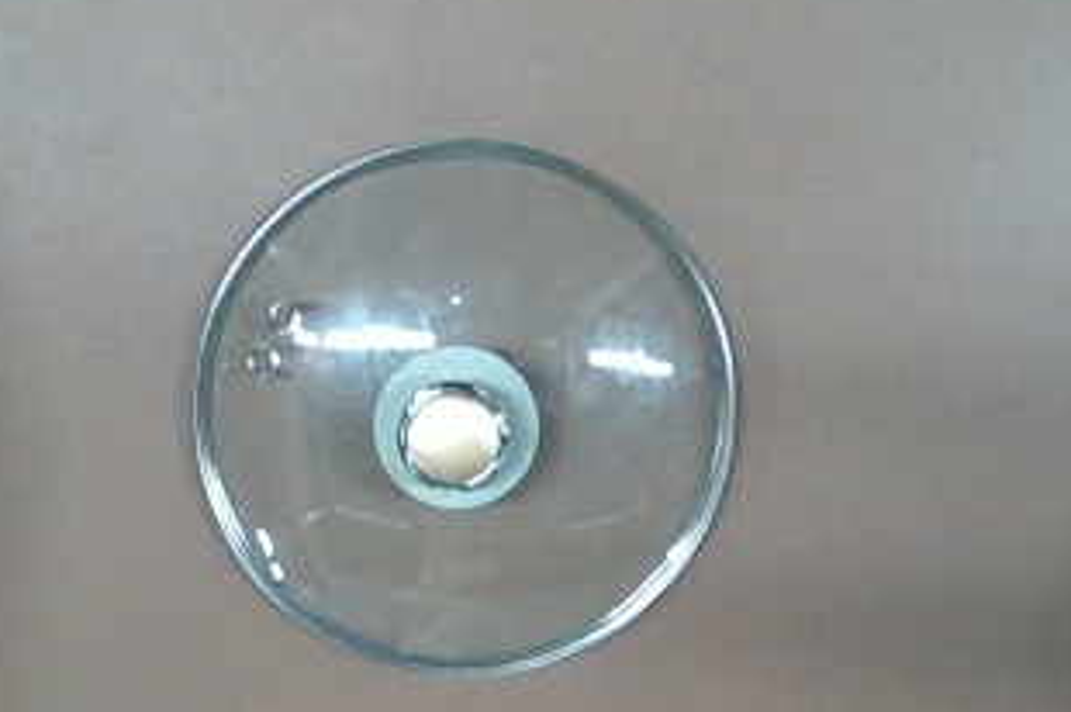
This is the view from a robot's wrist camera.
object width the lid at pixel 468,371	0.240m
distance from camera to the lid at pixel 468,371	0.566m
